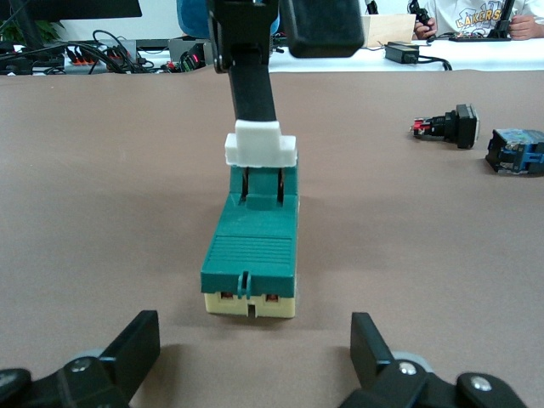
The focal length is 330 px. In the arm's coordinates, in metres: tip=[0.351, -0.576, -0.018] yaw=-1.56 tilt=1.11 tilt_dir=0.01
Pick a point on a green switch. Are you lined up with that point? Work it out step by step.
Green switch: pixel (250, 255)
Going straight down, the gripper lands at: (254, 332)
Gap right in the image ≈ -0.001 m
Gap up in the image ≈ 0.015 m
Image right, in the arm's axes = (cos(yaw), sin(yaw)) = (cos(-1.56), sin(-1.56)) = (0.011, -1.000)
Image up, in the arm's axes = (-sin(yaw), cos(yaw)) = (1.000, 0.011)
Move = gap right * image right + gap up * image up = -0.001 * (0.011, -1.000) + 0.015 * (1.000, 0.011) = (0.015, 0.001) m
Target = tip + move = (0.351, -0.576) + (0.015, 0.001) = (0.366, -0.575) m
Length of the move = sqrt(0.015^2 + 0.001^2) = 0.015 m
Lined up (within 0.02 m)? 0.015 < 0.02, so yes
